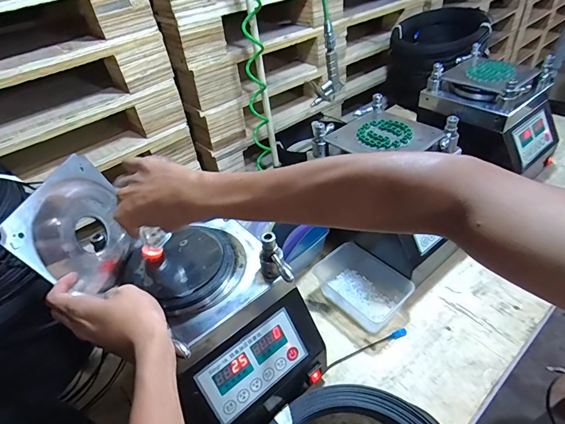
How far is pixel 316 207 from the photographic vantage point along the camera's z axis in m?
0.335

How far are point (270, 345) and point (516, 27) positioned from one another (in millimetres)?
2284

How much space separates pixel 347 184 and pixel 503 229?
0.122 m

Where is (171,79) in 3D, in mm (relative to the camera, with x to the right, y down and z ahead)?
(-275, -326, 879)

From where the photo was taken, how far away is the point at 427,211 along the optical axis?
0.942 feet

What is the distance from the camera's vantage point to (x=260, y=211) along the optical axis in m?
0.352

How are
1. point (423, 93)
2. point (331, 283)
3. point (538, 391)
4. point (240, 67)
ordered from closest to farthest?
1. point (331, 283)
2. point (423, 93)
3. point (240, 67)
4. point (538, 391)

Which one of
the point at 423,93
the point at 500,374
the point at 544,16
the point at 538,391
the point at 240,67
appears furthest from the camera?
the point at 544,16

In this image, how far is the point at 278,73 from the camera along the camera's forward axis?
113.9 centimetres

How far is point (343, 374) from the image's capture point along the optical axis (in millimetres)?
625

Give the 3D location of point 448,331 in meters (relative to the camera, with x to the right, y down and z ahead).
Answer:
(0.310, 0.223, 0.665)

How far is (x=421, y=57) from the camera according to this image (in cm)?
109.9

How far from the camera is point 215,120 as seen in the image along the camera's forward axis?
3.325 ft

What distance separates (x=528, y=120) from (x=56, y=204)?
96.6 cm

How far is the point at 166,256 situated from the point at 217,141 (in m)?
0.588

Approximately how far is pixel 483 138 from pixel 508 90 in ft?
0.386

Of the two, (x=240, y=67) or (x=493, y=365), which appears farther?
(x=240, y=67)

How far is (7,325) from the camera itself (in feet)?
1.786

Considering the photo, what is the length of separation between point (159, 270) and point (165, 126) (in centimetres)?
52.2

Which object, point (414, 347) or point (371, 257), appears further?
point (371, 257)

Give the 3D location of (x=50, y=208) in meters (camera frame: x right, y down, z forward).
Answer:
(-0.283, -0.004, 0.434)

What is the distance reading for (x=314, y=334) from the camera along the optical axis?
0.547 m

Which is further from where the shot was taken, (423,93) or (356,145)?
(423,93)
